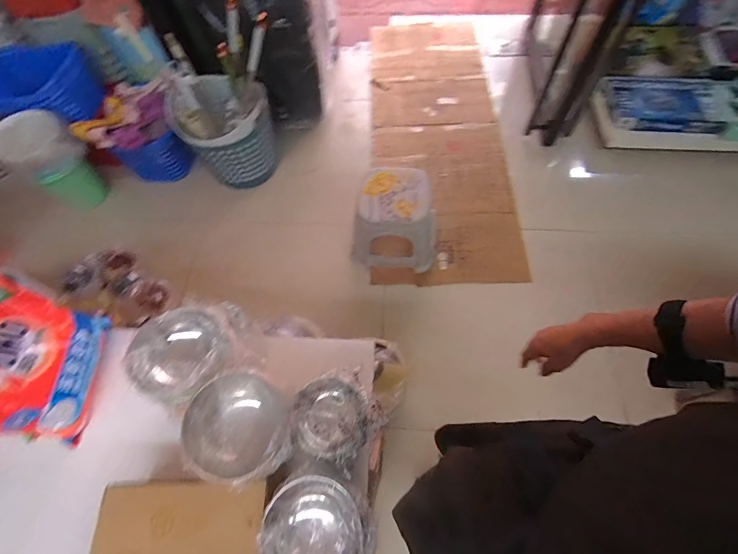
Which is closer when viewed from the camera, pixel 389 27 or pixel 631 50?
pixel 631 50

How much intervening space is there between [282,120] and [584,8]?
1860 mm

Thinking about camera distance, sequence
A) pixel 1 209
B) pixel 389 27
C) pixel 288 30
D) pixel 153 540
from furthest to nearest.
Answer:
pixel 389 27 > pixel 1 209 > pixel 288 30 > pixel 153 540

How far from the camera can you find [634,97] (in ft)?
5.268

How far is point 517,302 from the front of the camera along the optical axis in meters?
1.463

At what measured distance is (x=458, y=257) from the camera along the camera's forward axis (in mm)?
1471

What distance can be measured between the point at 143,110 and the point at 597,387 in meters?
2.203

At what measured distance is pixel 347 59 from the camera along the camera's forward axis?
2103 mm

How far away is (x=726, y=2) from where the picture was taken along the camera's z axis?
153.5 cm

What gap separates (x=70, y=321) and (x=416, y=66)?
6.847 feet

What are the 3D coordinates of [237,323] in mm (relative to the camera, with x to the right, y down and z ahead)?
(-397, 140, 1110)

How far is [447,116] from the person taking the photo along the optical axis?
1.917m

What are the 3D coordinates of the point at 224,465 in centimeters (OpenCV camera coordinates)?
(-22.6, 29.3, 57.1)

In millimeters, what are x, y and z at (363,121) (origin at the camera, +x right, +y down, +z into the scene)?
(-28, -796, 1885)

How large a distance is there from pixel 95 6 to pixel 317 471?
172.4 cm

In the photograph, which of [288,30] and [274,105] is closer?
[288,30]

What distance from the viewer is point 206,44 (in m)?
1.477

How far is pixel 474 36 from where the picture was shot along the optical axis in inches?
85.11

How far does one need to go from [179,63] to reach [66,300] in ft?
3.157

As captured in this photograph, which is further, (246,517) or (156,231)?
(156,231)

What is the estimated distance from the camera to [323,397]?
0.657 m

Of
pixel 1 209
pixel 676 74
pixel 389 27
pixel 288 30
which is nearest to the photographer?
pixel 288 30

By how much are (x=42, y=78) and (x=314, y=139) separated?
1.126 metres
